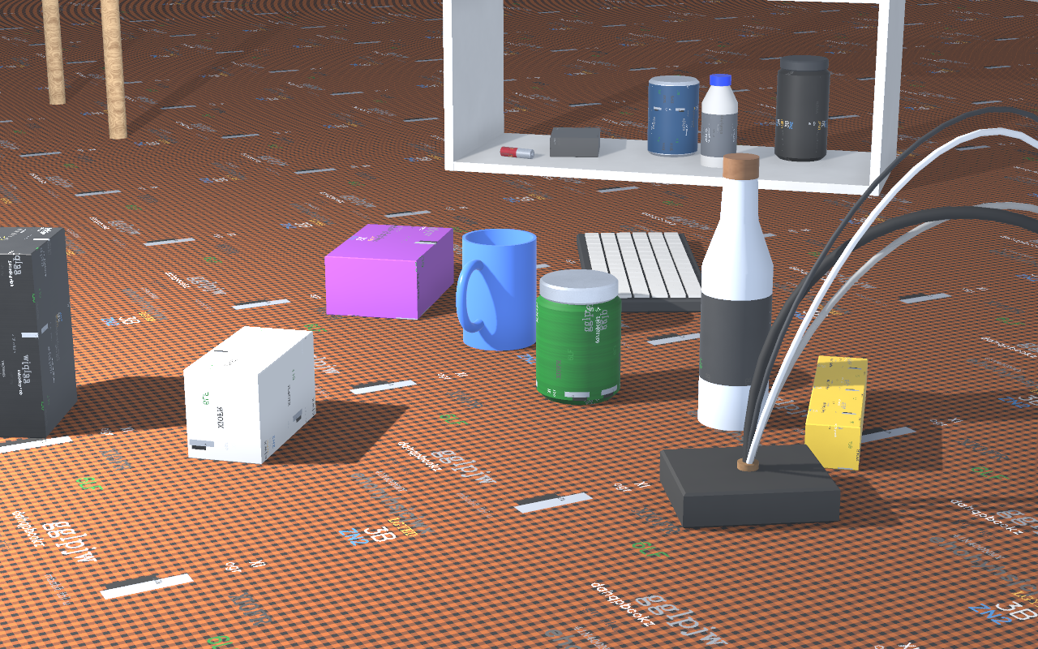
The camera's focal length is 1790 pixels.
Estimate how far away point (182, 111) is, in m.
3.087
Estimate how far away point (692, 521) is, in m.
1.316
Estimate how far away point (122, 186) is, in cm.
249.1
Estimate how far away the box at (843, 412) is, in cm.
143.2
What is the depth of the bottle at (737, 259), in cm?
152.4
